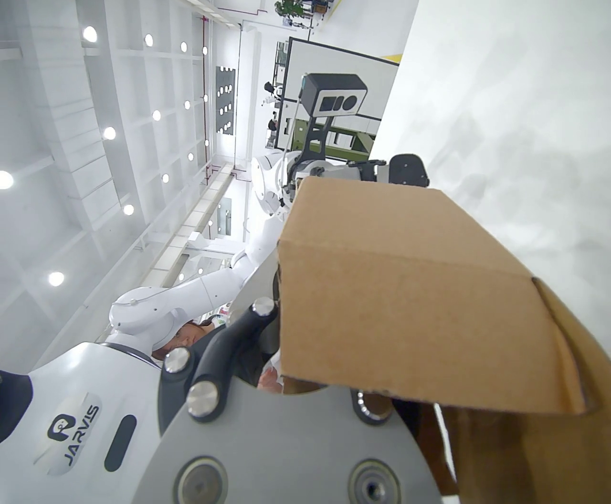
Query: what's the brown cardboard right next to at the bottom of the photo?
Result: the gray gripper
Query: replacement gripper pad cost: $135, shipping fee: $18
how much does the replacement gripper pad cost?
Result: $135
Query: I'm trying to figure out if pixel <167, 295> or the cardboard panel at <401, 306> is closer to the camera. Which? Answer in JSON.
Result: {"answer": "cardboard panel at <401, 306>"}
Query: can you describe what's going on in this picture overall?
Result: a sideways wrist-camera view shows a gray gripper right up against a piece of brown cardboard. a white robot arm and some other equipment are behind it, with a big white surface off to one side. the room looks like a large, bright indoor space with rows of ceiling lights.
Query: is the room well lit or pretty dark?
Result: it's well lit, with bright round lights shining overhead.
